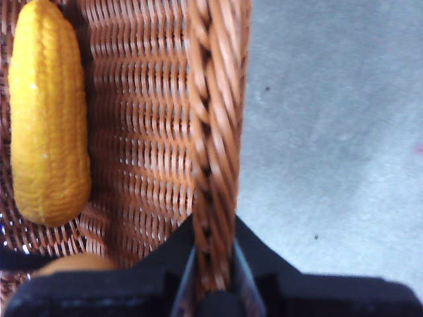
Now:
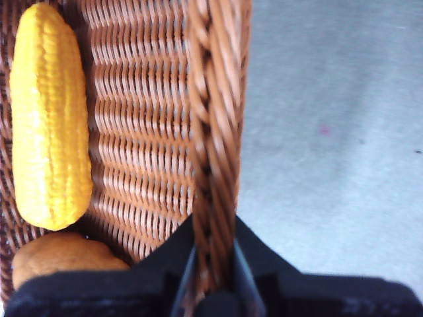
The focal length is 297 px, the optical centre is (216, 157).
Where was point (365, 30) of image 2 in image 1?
out of view
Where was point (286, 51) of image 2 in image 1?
[396, 60]
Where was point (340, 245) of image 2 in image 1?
[410, 269]
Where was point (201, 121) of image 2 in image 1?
moved
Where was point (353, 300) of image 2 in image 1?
on the gripper
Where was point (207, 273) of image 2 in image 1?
moved
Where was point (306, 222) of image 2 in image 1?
[380, 240]
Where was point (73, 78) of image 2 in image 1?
moved
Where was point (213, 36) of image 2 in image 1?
moved
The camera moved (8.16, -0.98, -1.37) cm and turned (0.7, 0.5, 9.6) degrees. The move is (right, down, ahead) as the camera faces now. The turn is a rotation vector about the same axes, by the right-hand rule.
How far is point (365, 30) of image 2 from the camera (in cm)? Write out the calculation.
In image 1: out of view, so can't triangulate
Depth ≈ 28.8 cm
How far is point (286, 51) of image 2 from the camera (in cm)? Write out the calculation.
In image 1: (396, 60)
Lens distortion: small
Corrected for the turn = (396, 60) rotated by (-0.7, -0.5, -9.6) degrees = (374, 36)
Disparity in x = 374 - 286 = 88 px
Pixels from centre = 374 - 216 = 158 px
Depth = (focal length × move right - pixels from centre × move ahead) / disparity = (297 × 8.16 - 158 × (-1.37)) / 88 = (2423.52 - (-216.46)) / 88 = 2639.98 / 88 = 30.0 cm
